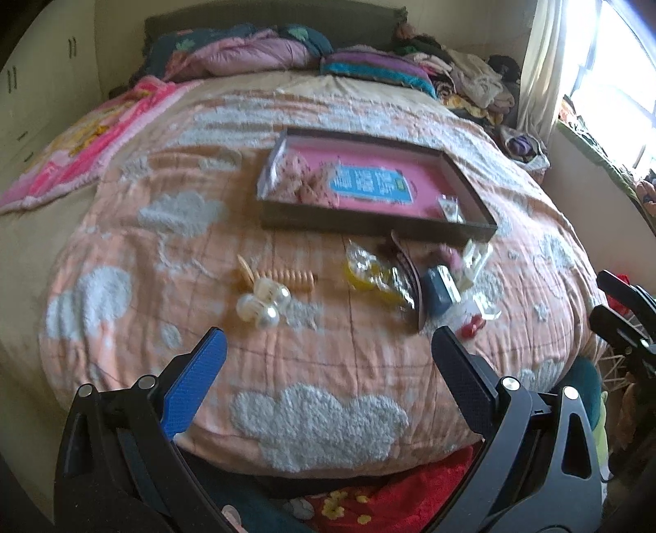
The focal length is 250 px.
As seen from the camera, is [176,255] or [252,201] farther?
[252,201]

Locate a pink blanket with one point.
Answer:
(82, 151)

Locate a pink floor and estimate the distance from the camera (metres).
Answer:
(427, 175), 0.407 metres

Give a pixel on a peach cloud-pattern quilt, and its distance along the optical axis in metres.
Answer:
(320,418), 0.178 metres

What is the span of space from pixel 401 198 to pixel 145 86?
4.130 feet

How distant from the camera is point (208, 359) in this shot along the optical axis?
0.293 ft

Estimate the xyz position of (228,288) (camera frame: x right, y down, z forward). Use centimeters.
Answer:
(-9.3, 2.6, 22.7)

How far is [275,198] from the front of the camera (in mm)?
285

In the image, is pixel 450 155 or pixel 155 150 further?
pixel 450 155

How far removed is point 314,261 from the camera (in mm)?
258

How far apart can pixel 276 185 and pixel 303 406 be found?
0.24 metres

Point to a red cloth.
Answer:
[390,491]

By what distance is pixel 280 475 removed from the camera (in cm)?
17.0

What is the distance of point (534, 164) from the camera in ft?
3.60

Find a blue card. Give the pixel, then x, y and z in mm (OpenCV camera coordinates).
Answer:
(371,184), at (64, -112, 354)

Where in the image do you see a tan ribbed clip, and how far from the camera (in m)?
[286,281], 0.231 m

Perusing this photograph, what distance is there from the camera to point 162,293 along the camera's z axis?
0.21m

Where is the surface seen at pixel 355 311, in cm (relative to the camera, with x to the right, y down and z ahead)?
(2.6, 4.7, 23.1)

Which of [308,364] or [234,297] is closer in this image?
[308,364]

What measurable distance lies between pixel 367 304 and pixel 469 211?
238 millimetres

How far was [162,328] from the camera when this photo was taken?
0.636 feet

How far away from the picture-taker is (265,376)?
18.9 cm

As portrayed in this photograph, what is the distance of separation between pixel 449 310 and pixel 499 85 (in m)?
2.05
